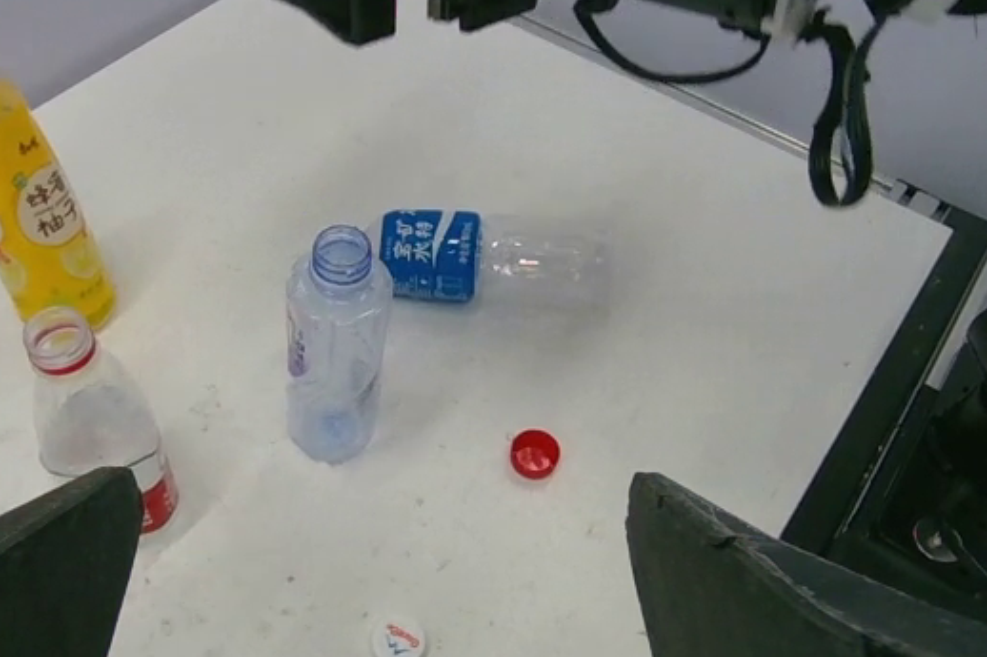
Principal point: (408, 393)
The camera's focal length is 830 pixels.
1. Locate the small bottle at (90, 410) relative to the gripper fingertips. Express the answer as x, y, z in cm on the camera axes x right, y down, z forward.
(-15.3, -0.8, 26.0)
